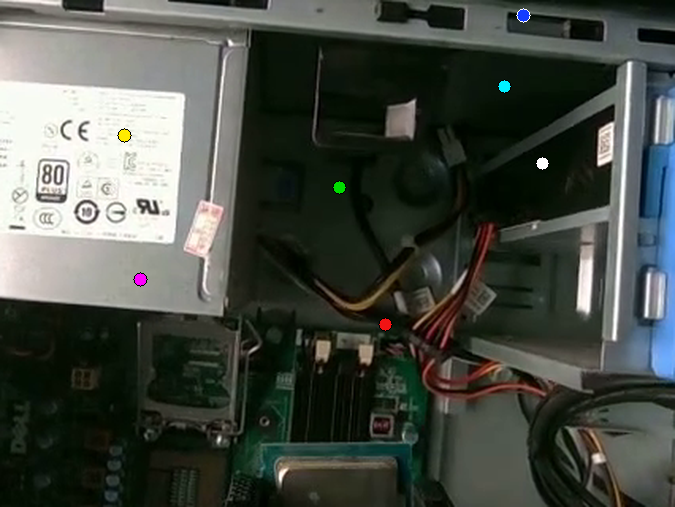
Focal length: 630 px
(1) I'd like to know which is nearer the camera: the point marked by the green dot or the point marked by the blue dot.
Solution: point marked by the blue dot
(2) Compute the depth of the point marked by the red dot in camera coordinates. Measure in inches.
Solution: 12.2
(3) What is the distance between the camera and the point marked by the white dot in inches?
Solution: 9.7
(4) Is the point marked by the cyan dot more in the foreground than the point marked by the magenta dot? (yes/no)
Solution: no
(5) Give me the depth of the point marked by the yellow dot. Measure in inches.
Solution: 6.8
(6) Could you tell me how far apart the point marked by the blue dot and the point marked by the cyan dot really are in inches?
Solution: 1.7
